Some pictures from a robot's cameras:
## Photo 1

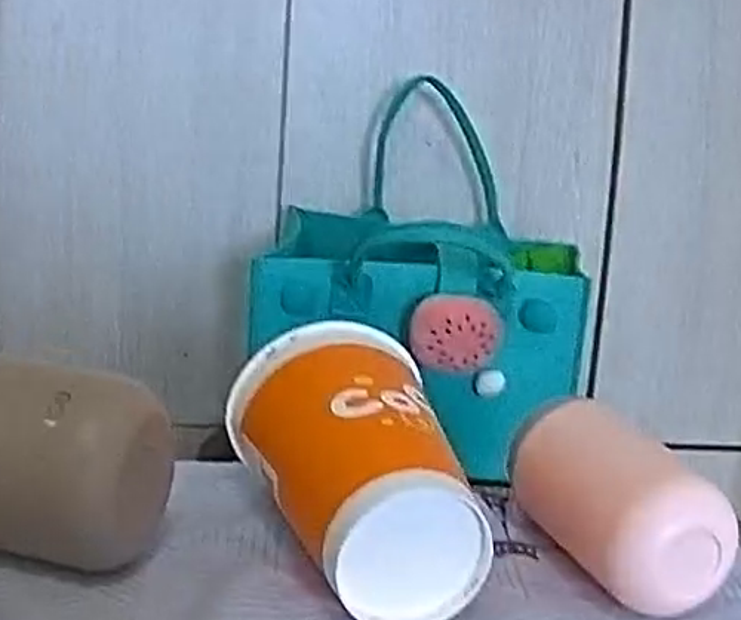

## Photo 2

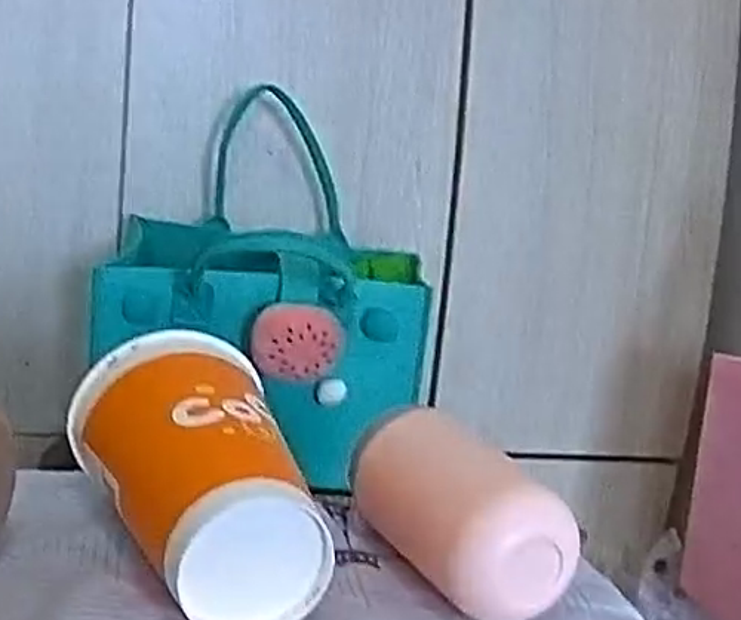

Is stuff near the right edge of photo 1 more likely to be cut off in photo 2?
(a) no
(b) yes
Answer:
(a)
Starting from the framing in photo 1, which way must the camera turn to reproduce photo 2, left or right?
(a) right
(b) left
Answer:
(a)
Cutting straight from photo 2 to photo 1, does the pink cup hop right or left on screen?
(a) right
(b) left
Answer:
(a)
